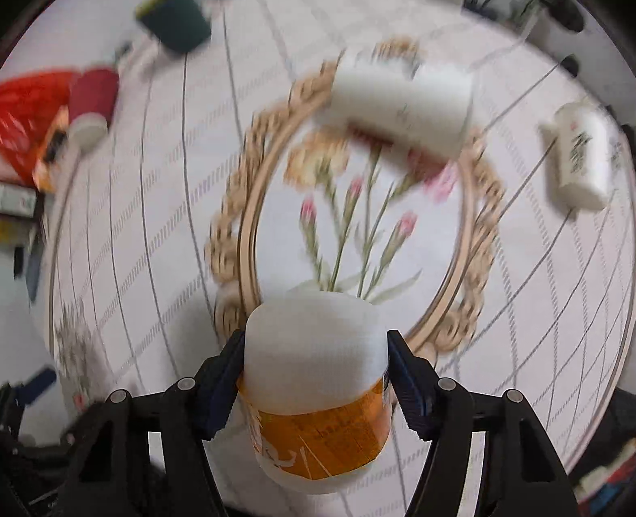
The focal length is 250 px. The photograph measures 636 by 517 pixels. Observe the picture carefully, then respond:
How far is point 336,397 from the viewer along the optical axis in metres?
0.077

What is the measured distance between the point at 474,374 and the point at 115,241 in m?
0.293

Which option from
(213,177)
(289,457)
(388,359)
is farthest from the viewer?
(213,177)

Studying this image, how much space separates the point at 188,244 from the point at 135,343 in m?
0.098

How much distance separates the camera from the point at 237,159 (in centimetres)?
15.3

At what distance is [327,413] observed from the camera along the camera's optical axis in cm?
7.4

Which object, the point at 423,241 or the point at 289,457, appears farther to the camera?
the point at 423,241

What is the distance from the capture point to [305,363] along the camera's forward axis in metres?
0.083

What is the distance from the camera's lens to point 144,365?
0.498 ft

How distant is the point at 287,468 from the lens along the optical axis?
7.2 cm

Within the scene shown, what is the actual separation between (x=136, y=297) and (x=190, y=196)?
0.090m

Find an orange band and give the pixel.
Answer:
(319,440)

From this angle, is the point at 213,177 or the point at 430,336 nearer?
the point at 430,336

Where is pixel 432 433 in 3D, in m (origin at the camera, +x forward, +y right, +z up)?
(0.055, 0.034, -0.051)

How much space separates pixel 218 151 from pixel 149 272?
10.3 cm

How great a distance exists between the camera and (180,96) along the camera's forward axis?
167mm

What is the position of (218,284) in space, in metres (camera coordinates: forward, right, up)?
(0.148, -0.063, -0.016)

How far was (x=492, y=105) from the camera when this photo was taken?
135 millimetres
